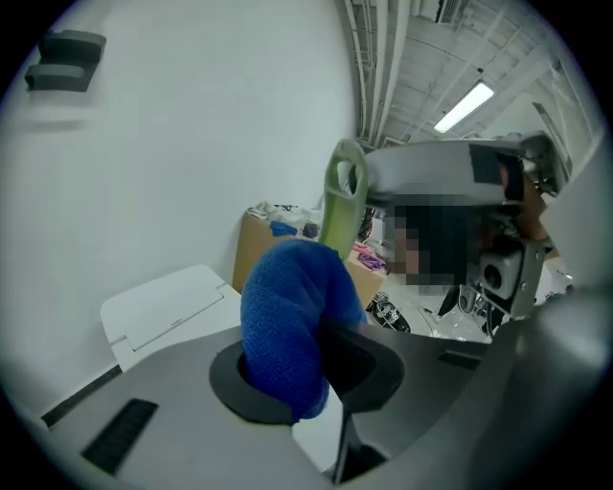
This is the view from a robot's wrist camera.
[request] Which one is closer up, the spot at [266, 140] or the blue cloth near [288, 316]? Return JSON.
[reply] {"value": "blue cloth near [288, 316]"}
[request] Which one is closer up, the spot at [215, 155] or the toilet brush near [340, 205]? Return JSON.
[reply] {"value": "toilet brush near [340, 205]"}
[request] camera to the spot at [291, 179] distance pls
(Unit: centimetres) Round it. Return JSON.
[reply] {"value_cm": 104}
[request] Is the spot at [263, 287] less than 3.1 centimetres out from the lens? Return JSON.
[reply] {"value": false}
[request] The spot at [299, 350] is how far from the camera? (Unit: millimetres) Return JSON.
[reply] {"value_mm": 61}
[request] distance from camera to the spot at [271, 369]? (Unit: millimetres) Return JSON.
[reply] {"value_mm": 54}
